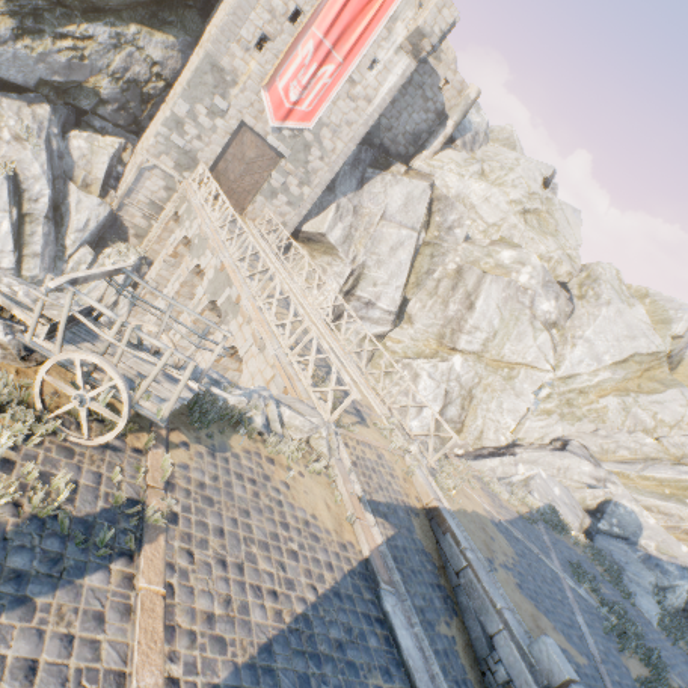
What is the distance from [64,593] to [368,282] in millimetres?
27215

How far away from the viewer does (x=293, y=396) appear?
12.0 metres

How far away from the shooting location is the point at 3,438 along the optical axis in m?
5.00

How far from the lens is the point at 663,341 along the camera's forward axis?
30.7 meters

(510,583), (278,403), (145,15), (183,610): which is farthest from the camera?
(145,15)

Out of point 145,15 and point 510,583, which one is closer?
point 510,583

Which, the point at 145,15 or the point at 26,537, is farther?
the point at 145,15

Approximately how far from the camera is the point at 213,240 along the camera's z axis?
18777 millimetres

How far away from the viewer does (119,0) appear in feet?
64.8

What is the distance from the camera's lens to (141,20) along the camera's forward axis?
2105cm

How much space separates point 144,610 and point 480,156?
35044 millimetres

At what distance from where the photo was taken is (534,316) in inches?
1175

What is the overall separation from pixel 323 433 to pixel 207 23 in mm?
22449

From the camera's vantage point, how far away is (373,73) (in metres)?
25.3

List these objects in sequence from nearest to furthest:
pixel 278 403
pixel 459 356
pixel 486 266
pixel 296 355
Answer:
1. pixel 278 403
2. pixel 296 355
3. pixel 459 356
4. pixel 486 266

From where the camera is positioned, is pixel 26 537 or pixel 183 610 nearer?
pixel 26 537

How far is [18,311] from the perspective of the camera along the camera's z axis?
6.06 m

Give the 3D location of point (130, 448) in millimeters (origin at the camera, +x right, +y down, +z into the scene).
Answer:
(-2937, 1435, 6411)

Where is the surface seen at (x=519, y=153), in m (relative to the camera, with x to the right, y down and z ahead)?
(13.18, -14.47, 37.77)

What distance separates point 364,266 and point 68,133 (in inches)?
680

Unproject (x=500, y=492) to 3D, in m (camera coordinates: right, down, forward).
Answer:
(5.33, 5.13, 17.05)

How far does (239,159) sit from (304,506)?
21.4 m

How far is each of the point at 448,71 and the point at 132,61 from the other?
61.1 feet
